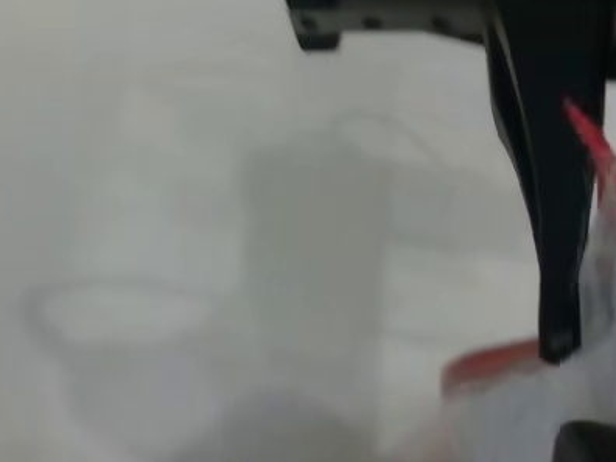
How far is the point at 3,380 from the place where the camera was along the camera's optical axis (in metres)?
0.313

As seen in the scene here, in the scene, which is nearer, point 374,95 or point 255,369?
point 255,369

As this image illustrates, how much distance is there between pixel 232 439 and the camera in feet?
1.048

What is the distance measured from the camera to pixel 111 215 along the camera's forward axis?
0.377 m

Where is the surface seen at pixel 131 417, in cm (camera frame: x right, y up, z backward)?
(-5.9, -6.3, -31.5)

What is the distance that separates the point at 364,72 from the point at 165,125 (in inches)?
4.65

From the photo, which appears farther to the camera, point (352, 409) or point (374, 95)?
point (374, 95)

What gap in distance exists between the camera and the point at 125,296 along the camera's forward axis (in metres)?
0.351

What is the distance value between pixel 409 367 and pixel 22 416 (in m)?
0.143

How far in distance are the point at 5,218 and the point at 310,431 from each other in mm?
142

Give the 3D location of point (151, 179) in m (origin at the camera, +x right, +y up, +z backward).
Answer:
(-0.065, 0.021, -0.396)

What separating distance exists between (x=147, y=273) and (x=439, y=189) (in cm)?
15.4

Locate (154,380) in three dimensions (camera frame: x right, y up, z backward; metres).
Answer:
(-0.053, -0.052, -0.328)

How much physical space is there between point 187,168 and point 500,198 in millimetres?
150

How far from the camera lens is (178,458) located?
0.309 metres

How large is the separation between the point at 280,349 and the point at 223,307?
2.7 cm

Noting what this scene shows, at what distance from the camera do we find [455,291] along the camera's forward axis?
39.9 centimetres

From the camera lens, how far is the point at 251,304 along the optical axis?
1.188 feet

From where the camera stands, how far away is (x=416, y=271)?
1.320 feet

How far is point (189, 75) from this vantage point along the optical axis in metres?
0.451
